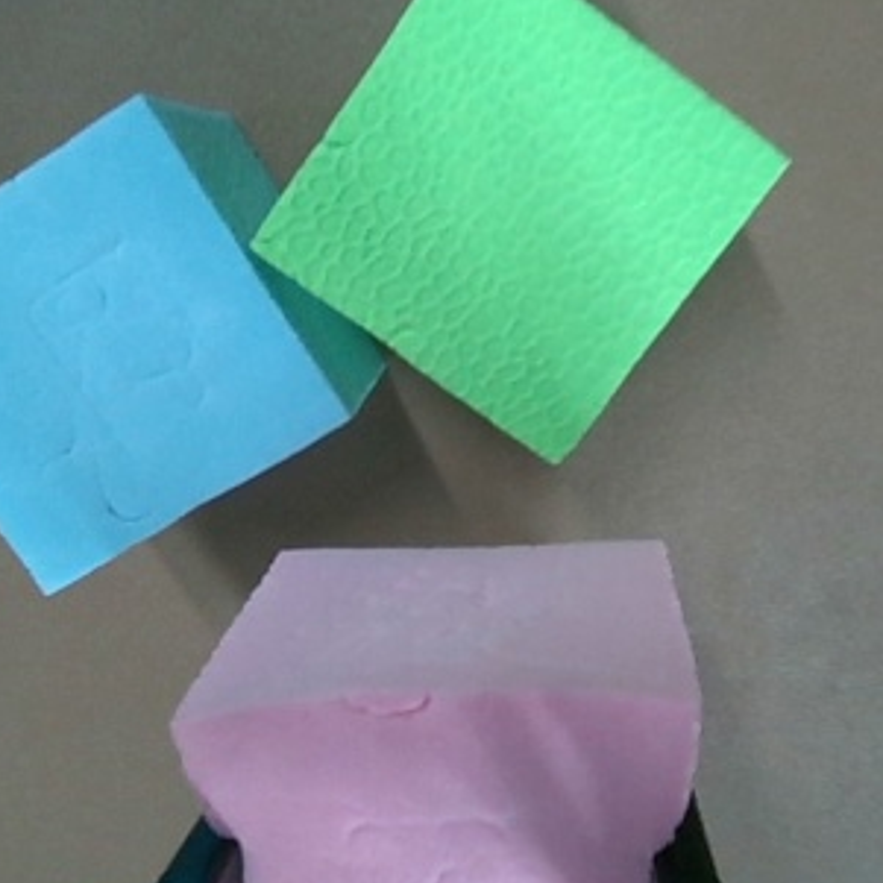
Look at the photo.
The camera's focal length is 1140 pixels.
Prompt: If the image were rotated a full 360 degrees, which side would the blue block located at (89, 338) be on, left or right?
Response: left

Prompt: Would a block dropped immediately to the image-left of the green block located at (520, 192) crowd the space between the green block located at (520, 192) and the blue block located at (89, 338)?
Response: yes

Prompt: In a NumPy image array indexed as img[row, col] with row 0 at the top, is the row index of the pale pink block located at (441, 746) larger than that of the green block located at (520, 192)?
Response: yes

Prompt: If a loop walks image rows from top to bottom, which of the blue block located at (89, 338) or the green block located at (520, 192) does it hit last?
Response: the blue block

